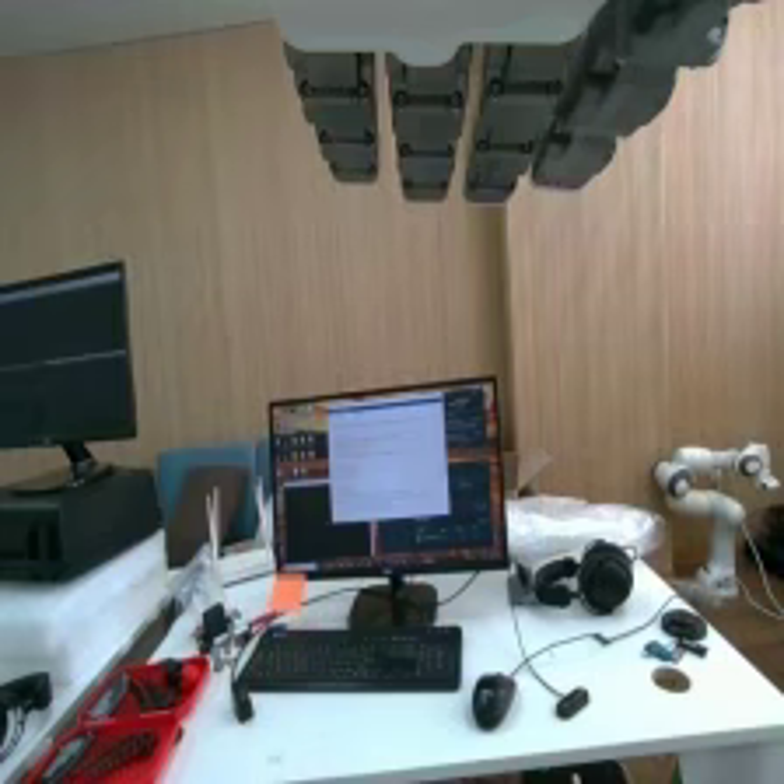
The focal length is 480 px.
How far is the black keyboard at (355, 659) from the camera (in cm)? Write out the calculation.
Physical size ~ 44.7 cm
Edges: (242, 661), (459, 658)
Size in the image = sqrt((459 - 242)**2 + (661 - 658)**2) = 217 px
Depth = focal length * physical size / size in the image = 480 * 44.7 / 217 = 98.9 cm
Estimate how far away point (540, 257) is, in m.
2.488
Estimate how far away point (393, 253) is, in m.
2.700
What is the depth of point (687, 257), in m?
2.628
